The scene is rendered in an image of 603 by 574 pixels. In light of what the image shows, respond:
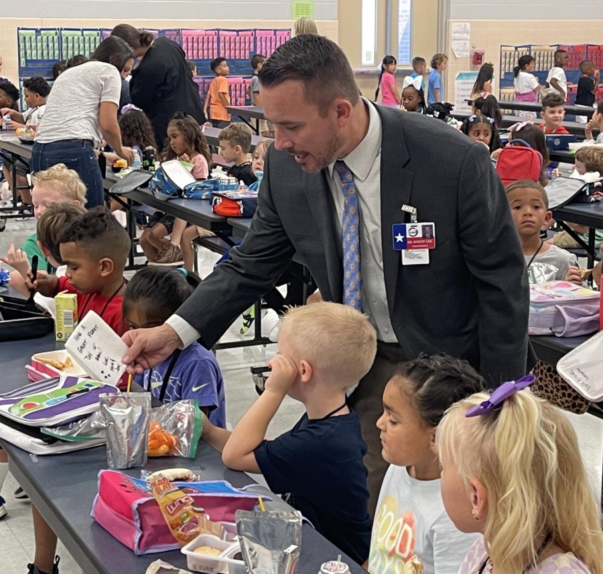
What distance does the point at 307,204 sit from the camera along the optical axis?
238 cm

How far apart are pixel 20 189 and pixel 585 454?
6.79 m

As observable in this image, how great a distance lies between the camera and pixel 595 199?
5.32 metres

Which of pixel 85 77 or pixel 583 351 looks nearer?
pixel 583 351

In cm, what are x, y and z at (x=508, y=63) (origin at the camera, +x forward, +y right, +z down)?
(1720, 367, -396)

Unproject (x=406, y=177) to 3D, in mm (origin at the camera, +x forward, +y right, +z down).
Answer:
(2223, 239, -251)

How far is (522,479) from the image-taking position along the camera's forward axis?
1367mm

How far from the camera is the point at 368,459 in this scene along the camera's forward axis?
2.54 meters

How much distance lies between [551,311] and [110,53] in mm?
3608

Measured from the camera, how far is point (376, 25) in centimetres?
1647

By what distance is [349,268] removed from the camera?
2.31 meters

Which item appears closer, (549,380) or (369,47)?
(549,380)

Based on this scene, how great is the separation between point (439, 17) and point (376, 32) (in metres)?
1.23

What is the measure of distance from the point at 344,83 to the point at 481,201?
40 cm

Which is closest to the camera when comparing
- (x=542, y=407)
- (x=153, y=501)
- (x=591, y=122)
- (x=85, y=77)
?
(x=542, y=407)

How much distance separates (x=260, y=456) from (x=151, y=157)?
16.7ft

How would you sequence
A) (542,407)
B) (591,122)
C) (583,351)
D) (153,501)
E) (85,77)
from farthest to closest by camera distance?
(591,122) → (85,77) → (583,351) → (153,501) → (542,407)

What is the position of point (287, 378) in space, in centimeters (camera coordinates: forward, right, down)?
(214, -3, 20)

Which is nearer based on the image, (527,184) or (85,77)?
(527,184)

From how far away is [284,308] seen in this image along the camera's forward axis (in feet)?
16.6

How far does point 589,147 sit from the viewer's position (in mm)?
6145

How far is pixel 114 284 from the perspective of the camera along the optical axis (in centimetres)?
320

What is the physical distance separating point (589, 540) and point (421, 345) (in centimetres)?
94
